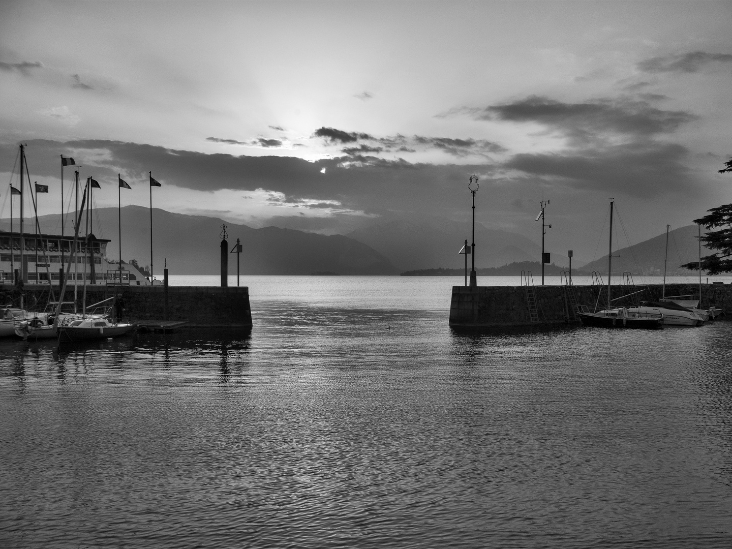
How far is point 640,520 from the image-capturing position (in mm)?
9700

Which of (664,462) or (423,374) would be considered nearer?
(664,462)

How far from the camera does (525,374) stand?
82.6 feet

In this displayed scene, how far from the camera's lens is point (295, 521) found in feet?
32.2

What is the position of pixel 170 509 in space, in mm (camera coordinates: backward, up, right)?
(-10311, -4126, -3432)

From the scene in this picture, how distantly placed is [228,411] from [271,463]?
557cm

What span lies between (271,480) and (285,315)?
2337 inches

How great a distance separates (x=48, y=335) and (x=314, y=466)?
33.6 meters

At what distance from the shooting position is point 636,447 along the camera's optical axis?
1373 centimetres

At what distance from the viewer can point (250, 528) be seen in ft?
31.3

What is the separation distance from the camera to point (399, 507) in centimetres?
1033

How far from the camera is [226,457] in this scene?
43.4 feet

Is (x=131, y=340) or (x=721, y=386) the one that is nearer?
(x=721, y=386)

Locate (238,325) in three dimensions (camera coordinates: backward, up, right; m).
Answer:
(-46.97, -4.11, -10.24)

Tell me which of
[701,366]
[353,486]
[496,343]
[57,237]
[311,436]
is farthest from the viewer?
[57,237]

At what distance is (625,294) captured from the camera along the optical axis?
59723 mm

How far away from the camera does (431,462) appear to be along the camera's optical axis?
12.8m

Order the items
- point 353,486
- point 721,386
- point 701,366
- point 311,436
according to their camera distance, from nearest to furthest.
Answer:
point 353,486, point 311,436, point 721,386, point 701,366

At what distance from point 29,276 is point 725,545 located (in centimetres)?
7957

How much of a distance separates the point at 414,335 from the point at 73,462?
33626mm

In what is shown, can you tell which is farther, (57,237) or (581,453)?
(57,237)

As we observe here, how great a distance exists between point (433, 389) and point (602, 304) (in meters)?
40.5

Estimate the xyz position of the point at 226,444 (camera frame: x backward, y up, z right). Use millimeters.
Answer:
(-14272, -4147, -3396)
